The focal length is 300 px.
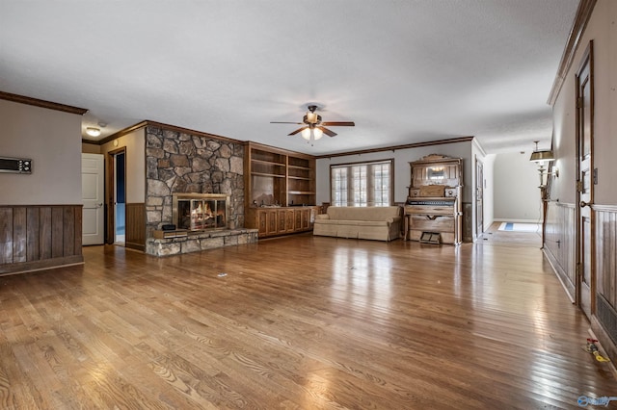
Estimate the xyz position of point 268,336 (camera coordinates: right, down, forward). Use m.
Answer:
(-0.30, 0.98, 2.20)

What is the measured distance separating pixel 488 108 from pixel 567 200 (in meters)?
2.15

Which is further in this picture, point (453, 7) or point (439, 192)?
point (439, 192)

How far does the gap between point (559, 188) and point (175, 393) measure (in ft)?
16.3

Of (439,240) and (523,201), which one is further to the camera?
(523,201)

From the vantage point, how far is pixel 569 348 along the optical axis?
1.97 meters

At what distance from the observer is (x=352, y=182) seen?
9398 millimetres

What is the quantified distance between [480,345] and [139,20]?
368 centimetres

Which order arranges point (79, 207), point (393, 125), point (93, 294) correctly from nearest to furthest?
point (93, 294), point (79, 207), point (393, 125)

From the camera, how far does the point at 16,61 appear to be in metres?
3.24

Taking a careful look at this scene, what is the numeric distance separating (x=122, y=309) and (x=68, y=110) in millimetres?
3858

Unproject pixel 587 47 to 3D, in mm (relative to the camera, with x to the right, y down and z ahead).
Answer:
(2257, -1275, 2398)

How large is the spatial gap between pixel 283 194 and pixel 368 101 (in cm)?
492

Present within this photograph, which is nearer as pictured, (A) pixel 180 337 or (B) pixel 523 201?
(A) pixel 180 337

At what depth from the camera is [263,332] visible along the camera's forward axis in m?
2.27

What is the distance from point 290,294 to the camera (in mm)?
3174

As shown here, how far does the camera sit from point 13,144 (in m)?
4.30

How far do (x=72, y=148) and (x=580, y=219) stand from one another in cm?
683

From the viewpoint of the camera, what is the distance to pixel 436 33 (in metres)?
2.72

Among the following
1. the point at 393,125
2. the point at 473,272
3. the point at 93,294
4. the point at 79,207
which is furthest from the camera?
the point at 393,125

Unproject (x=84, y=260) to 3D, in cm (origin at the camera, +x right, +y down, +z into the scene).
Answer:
(-386, 95, 511)

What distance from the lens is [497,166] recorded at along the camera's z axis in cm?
1283

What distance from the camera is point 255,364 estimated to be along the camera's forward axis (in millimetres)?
1817
